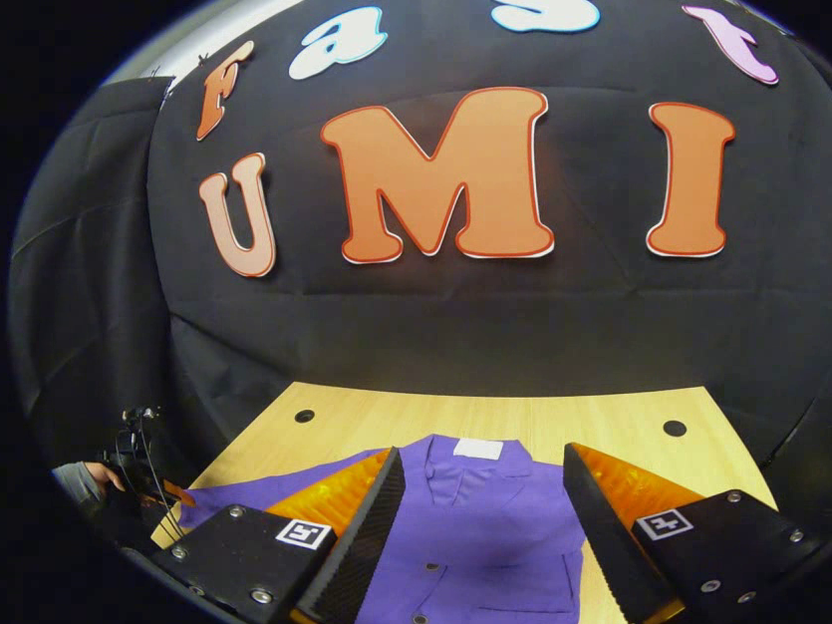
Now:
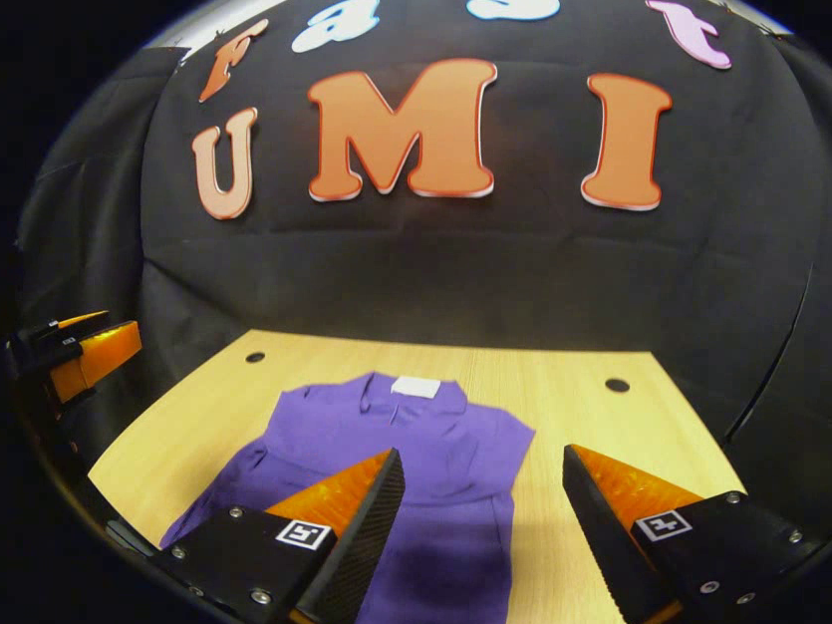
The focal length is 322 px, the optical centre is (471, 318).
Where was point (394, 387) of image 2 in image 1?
[456, 449]
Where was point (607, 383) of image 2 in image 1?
[664, 426]
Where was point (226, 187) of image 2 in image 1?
[247, 243]
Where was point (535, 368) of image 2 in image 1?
[595, 417]
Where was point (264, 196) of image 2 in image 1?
[291, 254]
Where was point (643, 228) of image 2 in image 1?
[706, 273]
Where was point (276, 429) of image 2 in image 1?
hidden
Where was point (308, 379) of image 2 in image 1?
[366, 442]
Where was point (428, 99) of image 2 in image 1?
[469, 140]
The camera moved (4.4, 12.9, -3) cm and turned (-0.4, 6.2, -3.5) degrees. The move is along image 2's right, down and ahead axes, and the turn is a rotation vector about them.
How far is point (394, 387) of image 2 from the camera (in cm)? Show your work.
Match in image 1: (456, 449)
Lens distortion: too large to triangulate
Depth ~ 58.5 cm
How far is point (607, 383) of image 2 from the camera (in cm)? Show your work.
Match in image 1: (664, 426)
Lens distortion: too large to triangulate
Depth ~ 63.0 cm
